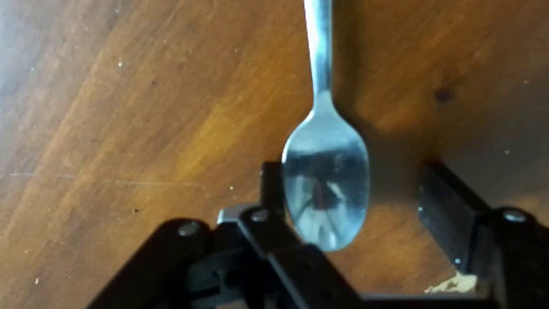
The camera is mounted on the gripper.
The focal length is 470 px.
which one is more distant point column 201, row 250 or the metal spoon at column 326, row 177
the metal spoon at column 326, row 177
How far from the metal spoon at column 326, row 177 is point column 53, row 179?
about 0.102 m
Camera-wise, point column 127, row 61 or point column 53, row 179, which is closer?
point column 127, row 61
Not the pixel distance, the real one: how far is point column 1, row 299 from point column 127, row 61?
about 0.135 m
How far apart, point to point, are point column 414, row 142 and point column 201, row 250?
about 0.085 m
